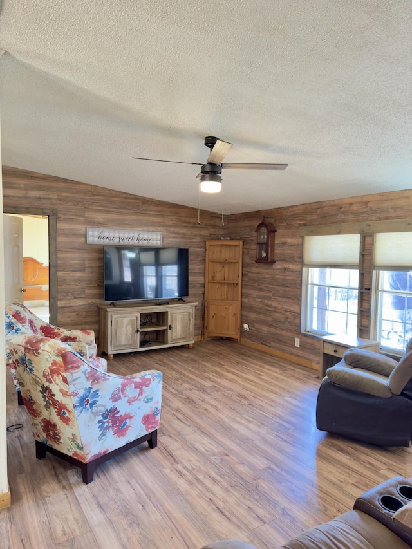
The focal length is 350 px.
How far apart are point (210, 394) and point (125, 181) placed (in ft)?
10.1

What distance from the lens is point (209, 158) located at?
9.25ft

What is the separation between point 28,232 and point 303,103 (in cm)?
845

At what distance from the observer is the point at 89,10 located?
1581mm

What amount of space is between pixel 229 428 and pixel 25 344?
6.26 ft

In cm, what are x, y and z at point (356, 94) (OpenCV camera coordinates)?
(86, -103, 200)

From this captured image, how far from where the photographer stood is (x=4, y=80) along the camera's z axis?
2340 mm

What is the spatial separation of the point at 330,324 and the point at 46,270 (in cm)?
720

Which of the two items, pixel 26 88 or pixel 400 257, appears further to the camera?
pixel 400 257

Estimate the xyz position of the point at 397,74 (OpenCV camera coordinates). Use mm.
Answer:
(969, -1010, 1771)

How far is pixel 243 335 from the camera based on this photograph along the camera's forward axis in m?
6.30

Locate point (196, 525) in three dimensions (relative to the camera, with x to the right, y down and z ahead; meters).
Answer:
(-0.05, 1.45, 2.02)

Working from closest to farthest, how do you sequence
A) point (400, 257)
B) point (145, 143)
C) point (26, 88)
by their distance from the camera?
point (26, 88), point (145, 143), point (400, 257)

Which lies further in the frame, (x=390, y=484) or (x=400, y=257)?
(x=400, y=257)

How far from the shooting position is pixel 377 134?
2.53 meters

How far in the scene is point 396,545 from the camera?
131cm

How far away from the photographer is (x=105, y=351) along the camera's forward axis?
17.7 ft

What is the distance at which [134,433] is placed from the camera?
2.63 metres

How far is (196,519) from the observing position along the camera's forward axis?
6.81ft

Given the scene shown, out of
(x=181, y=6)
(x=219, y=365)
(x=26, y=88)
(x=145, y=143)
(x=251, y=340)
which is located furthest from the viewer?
(x=251, y=340)

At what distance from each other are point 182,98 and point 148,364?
3720mm

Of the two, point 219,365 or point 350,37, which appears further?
point 219,365

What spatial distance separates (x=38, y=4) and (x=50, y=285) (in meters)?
4.06
